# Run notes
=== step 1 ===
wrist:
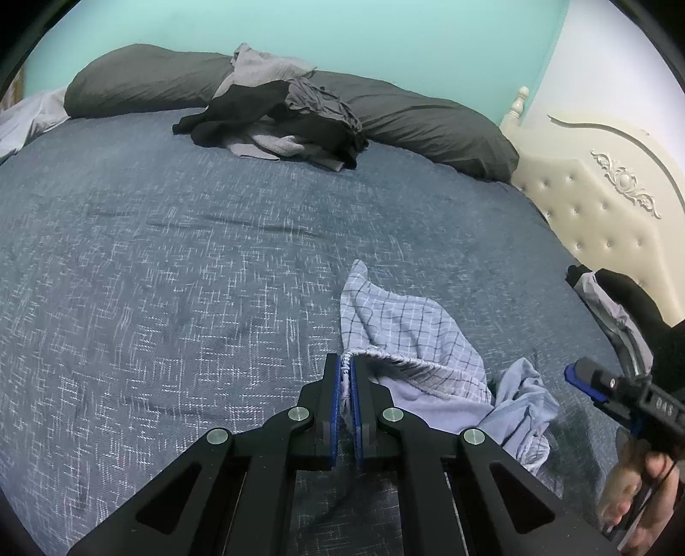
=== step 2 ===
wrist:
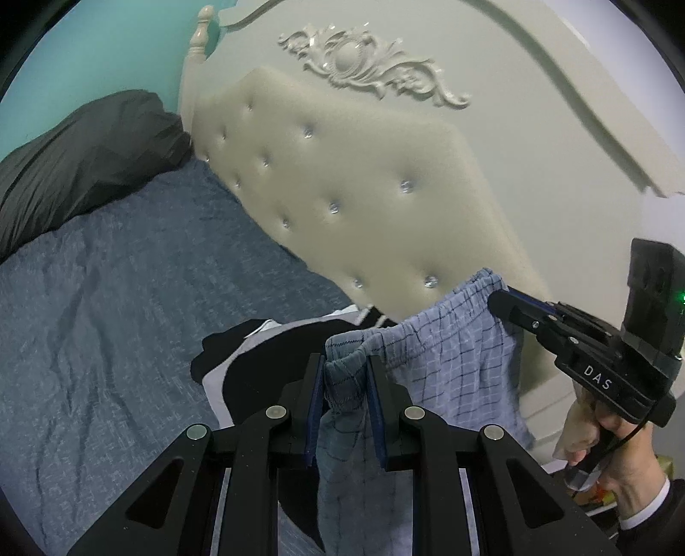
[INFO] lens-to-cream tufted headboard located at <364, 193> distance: 0.371 meters
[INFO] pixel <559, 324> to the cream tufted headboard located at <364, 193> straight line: 0.316 meters
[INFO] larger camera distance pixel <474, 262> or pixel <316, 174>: Pixel <316, 174>
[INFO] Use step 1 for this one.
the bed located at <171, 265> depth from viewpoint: 0.202 meters
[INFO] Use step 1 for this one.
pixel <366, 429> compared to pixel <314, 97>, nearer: Pixel <366, 429>
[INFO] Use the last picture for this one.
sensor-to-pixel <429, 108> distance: 0.263 meters
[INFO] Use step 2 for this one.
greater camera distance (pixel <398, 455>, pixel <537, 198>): Pixel <537, 198>
